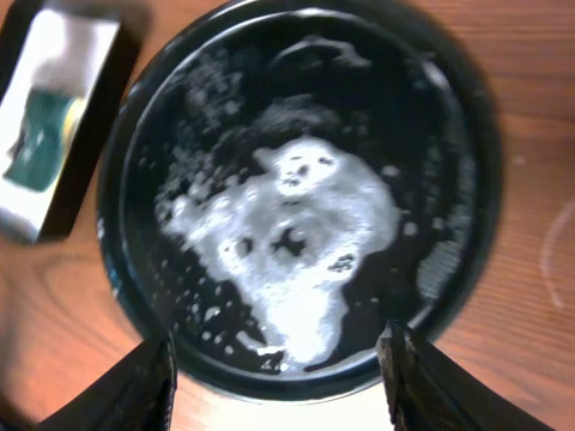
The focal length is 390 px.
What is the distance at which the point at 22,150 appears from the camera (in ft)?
1.358

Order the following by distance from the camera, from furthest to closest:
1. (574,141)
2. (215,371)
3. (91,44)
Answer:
(91,44) → (215,371) → (574,141)

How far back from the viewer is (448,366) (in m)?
0.071

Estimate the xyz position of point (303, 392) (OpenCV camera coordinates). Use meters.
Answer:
(0.013, 0.140, 0.309)

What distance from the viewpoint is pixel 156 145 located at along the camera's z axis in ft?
1.285

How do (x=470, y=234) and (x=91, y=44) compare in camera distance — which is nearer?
(x=470, y=234)

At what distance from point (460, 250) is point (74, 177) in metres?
0.374

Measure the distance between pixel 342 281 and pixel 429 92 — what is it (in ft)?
0.539

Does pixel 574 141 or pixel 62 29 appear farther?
pixel 62 29

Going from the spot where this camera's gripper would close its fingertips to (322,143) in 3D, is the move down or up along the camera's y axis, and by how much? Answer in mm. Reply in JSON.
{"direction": "up", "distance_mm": 97}

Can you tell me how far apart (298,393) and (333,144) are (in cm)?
20.6

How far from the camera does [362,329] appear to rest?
12.06 inches

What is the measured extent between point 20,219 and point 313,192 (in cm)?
32.1

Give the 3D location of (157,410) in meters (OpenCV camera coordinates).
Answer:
(-0.028, 0.042, 0.082)

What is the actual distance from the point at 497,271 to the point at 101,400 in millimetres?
287

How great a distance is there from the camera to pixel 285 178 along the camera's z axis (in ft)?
1.131

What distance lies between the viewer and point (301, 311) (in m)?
0.324

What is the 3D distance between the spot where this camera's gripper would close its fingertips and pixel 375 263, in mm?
227

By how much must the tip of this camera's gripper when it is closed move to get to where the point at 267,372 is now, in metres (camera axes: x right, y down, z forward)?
(-0.012, 0.097, 0.230)

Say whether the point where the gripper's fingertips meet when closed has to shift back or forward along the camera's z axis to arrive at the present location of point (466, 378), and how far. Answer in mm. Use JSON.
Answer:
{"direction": "back", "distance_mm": 28}

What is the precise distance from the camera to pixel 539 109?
0.949ft

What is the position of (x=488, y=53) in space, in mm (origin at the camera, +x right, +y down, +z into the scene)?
(155, -125, 306)

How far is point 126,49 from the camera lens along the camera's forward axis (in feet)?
1.328

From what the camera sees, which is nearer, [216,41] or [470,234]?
[470,234]

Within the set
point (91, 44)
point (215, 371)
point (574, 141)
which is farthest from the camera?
point (91, 44)

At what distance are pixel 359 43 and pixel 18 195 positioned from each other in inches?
15.43

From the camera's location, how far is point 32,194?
16.00 inches
